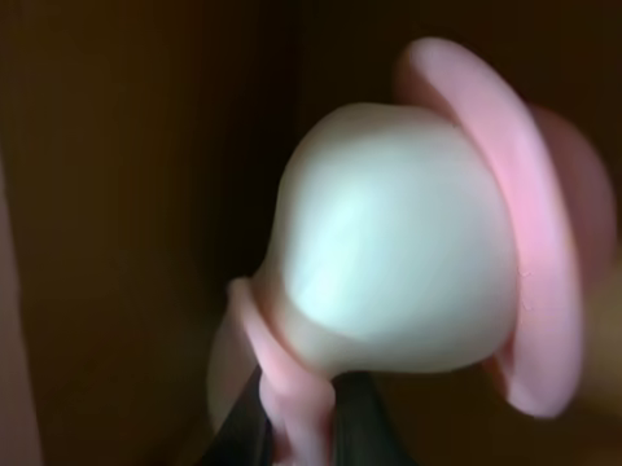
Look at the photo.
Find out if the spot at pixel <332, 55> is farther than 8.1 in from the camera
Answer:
nope
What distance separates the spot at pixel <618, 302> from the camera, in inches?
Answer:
4.4 in
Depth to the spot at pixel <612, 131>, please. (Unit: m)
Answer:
0.102 m
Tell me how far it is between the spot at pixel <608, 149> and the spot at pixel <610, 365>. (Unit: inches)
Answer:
2.2 in
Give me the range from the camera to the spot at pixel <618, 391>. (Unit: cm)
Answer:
11.5 cm
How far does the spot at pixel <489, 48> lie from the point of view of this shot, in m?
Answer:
0.108 m
